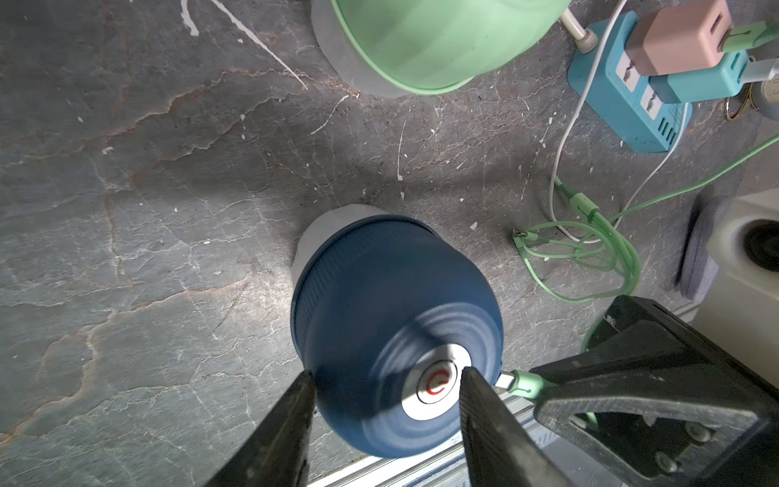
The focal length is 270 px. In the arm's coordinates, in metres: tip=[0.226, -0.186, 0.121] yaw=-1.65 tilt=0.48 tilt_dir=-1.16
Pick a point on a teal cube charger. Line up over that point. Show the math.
Teal cube charger: at (677, 93)
Going straight down, the gripper lands at: (389, 386)
Error right in the image ≈ 0.306 m
Error up in the image ≈ 0.124 m
Image right, in the arm's axes = (cos(yaw), sin(yaw)) = (cos(-1.65), sin(-1.65)) = (-0.079, -0.997)
Image up, in the arm's axes = (-sin(yaw), cos(yaw)) = (0.997, -0.079)
Move = error right × image right + error up × image up = 0.306 × (-0.079, -0.997) + 0.124 × (0.997, -0.079) = (0.099, -0.315) m
Goal = tip + move = (0.226, -0.186) + (0.099, -0.315) = (0.325, -0.501) m
Distance to move = √(0.099² + (-0.315)²) = 0.330 m
Lined up to begin with (within 0.02 m)? 0.330 ≥ 0.02, so no
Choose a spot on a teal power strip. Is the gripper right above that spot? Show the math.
Teal power strip: at (645, 120)
Going straight down, the gripper lands at: (389, 386)
Error right in the image ≈ 0.299 m
Error up in the image ≈ 0.104 m
Image right, in the arm's axes = (cos(yaw), sin(yaw)) = (cos(-1.65), sin(-1.65)) = (-0.079, -0.997)
Image up, in the arm's axes = (-sin(yaw), cos(yaw)) = (0.997, -0.079)
Move = error right × image right + error up × image up = 0.299 × (-0.079, -0.997) + 0.104 × (0.997, -0.079) = (0.080, -0.306) m
Goal = tip + move = (0.226, -0.186) + (0.080, -0.306) = (0.306, -0.492) m
Distance to move = √(0.080² + (-0.306)²) = 0.316 m
Lined up (within 0.02 m)? 0.316 ≥ 0.02, so no
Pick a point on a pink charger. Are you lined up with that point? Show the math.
Pink charger: at (674, 41)
Going straight down, the gripper lands at: (389, 386)
Error right in the image ≈ 0.245 m
Error up in the image ≈ 0.148 m
Image right, in the arm's axes = (cos(yaw), sin(yaw)) = (cos(-1.65), sin(-1.65)) = (-0.079, -0.997)
Image up, in the arm's axes = (-sin(yaw), cos(yaw)) = (0.997, -0.079)
Move = error right × image right + error up × image up = 0.245 × (-0.079, -0.997) + 0.148 × (0.997, -0.079) = (0.128, -0.256) m
Goal = tip + move = (0.226, -0.186) + (0.128, -0.256) = (0.354, -0.442) m
Distance to move = √(0.128² + (-0.256)²) = 0.286 m
Lined up (within 0.02 m)? 0.286 ≥ 0.02, so no
